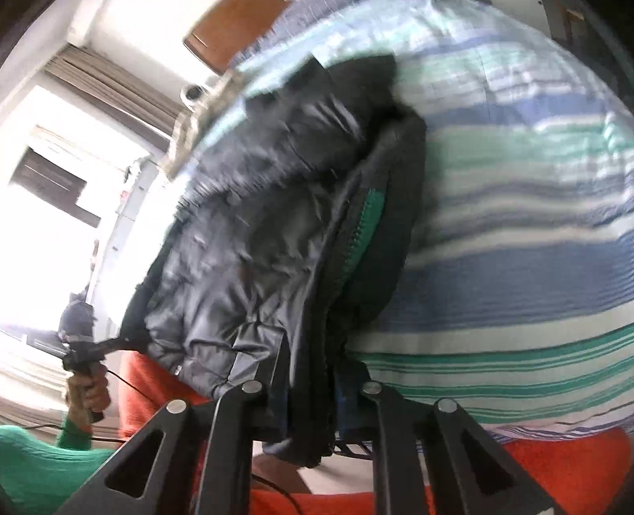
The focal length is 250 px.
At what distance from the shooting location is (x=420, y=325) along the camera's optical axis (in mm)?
162

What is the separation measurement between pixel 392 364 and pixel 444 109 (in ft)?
0.91

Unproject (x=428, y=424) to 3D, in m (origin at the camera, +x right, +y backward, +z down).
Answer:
(0.036, -0.060, 0.052)

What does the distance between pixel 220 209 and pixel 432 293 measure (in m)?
0.29

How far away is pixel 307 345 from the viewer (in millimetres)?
95

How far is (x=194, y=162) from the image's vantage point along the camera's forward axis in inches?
27.13

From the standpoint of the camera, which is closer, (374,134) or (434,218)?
(434,218)

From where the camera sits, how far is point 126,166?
6.658 feet

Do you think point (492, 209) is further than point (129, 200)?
No

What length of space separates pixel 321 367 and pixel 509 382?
12.7cm

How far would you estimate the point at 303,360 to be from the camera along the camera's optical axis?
91 millimetres

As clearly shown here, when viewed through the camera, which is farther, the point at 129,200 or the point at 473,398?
the point at 129,200

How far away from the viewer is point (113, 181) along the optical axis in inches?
79.37

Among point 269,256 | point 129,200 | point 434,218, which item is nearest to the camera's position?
point 434,218

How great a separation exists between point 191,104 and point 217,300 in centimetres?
226.9

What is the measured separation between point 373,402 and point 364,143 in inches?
9.30

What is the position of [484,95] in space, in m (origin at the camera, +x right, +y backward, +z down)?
(0.203, -0.201, -0.200)

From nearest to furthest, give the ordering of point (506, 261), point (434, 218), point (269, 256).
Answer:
1. point (506, 261)
2. point (434, 218)
3. point (269, 256)

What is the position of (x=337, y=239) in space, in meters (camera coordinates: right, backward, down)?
(0.010, -0.126, -0.009)

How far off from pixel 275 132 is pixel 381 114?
0.437ft

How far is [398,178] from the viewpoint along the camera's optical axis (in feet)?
0.55

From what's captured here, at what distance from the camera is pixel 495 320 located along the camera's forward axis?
0.13 metres

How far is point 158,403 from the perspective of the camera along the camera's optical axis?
0.37 meters
